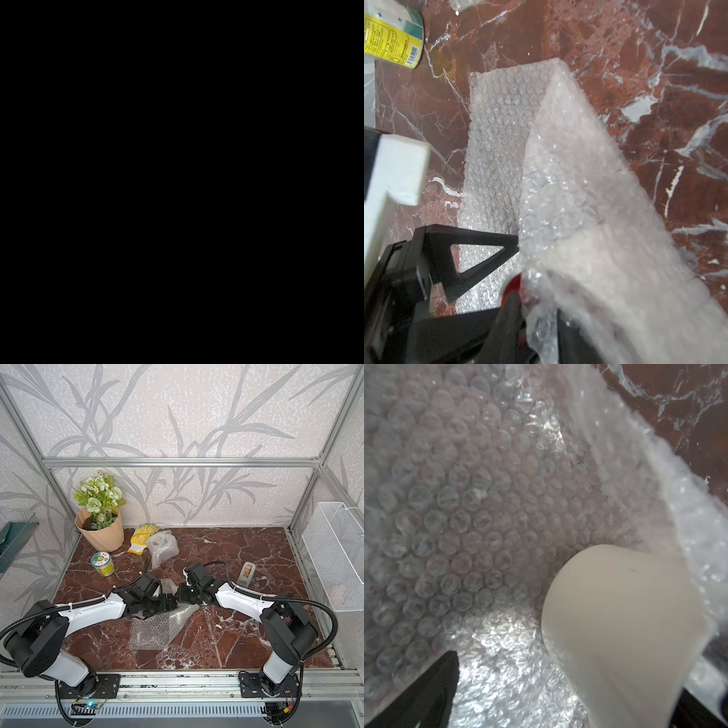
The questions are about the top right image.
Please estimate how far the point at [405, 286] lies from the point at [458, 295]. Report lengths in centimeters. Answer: Approximately 7.6 centimeters.
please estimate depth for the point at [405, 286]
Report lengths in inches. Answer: Approximately 4.5 inches.
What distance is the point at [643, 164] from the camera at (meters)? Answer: Approximately 0.143 meters.
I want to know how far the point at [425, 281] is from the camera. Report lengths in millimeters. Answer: Approximately 128 millimeters.
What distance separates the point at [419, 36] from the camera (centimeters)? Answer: Approximately 29.1 centimeters.
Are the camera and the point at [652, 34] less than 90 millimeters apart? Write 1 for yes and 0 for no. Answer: 0
